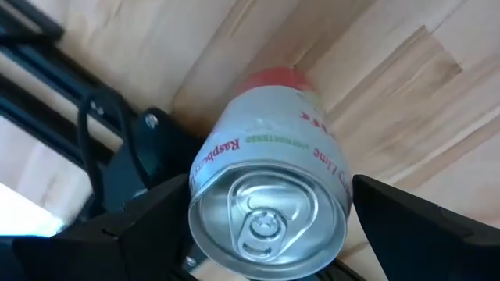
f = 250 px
The Euclidean distance from the gripper fingertips to the silver can is 29 millimeters.
